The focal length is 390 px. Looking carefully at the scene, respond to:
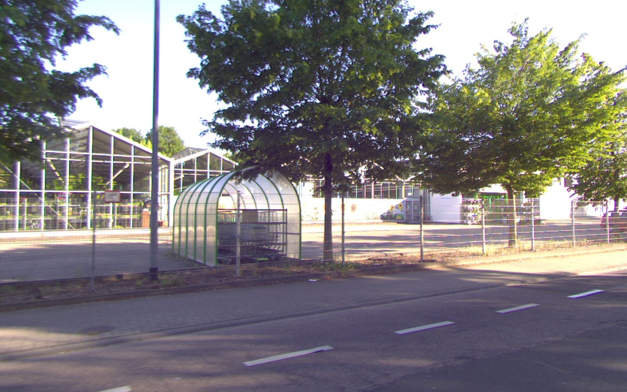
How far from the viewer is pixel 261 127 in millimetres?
9087

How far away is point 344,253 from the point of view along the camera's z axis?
10701mm

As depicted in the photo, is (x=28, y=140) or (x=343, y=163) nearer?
(x=28, y=140)

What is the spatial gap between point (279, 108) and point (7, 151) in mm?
5949

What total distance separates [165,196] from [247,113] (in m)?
13.3

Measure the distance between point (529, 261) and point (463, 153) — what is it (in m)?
4.50

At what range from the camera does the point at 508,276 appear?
879cm

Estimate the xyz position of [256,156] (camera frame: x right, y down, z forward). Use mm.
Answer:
(-1468, -968, 10116)

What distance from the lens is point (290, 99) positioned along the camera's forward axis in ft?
30.4

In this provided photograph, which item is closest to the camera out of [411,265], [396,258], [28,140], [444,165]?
[28,140]

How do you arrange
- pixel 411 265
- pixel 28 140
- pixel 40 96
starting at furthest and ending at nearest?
pixel 411 265 > pixel 40 96 > pixel 28 140

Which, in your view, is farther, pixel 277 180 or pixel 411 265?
pixel 277 180

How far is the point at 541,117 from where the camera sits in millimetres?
11049

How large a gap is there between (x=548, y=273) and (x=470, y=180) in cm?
384

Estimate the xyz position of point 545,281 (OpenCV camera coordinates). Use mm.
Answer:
(4728, 1681, 8039)

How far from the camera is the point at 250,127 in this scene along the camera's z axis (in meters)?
8.95

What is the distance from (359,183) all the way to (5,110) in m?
7.64

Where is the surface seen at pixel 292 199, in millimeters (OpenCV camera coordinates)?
(-574, 90, 10685)

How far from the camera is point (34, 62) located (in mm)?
6269

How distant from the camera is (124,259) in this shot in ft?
33.6

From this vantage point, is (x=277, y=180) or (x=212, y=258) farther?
(x=277, y=180)

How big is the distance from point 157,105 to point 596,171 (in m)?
18.0

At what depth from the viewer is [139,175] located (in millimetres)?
30882
